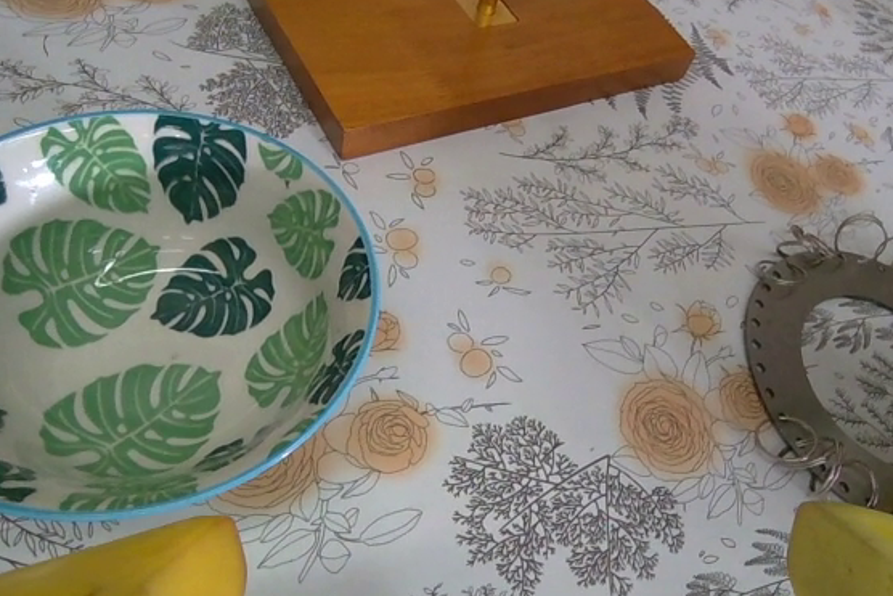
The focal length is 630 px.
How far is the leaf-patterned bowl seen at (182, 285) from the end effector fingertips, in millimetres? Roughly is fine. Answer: 166
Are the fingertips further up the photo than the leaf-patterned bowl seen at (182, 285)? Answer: no
